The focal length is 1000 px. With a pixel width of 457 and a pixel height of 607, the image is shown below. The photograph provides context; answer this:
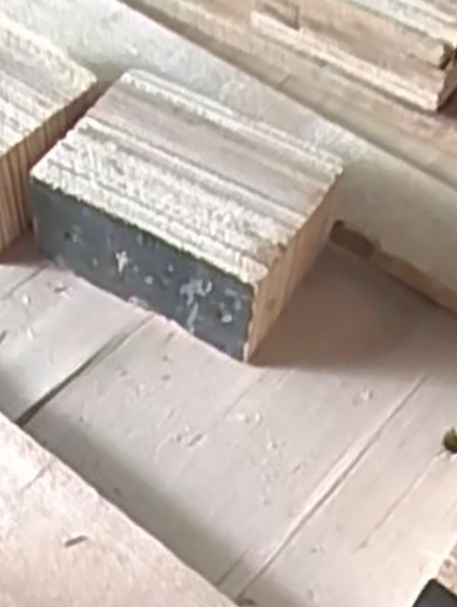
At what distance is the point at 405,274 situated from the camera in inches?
19.70

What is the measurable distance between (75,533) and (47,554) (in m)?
0.01

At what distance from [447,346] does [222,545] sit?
15.4 centimetres

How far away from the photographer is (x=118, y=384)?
0.45 m

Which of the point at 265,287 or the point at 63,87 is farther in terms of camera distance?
the point at 63,87

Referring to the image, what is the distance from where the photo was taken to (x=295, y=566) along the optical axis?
408 millimetres

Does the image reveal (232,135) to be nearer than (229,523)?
No

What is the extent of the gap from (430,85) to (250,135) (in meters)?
0.13

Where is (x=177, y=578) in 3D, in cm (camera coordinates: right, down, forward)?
(-2.0, 10.7, 38.5)

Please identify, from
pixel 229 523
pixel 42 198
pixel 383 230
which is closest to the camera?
pixel 229 523

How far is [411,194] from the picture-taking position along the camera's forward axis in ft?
1.73

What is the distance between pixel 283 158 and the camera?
0.47 metres

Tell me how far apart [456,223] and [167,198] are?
156 millimetres

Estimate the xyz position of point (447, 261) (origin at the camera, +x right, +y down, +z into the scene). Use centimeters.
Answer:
(10.6, -2.0, 49.6)

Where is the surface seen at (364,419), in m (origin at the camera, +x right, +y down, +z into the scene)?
(0.061, 0.053, 0.455)

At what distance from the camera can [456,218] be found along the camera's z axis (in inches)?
20.37

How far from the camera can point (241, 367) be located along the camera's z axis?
0.47 meters

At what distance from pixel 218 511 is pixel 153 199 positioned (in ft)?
0.46

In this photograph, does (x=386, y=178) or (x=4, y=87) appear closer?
(x=4, y=87)

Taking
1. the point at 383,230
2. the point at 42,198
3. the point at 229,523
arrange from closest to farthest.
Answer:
the point at 229,523 → the point at 42,198 → the point at 383,230

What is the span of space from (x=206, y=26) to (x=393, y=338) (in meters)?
0.25

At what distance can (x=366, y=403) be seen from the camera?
460mm

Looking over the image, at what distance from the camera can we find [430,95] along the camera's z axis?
1.820 ft
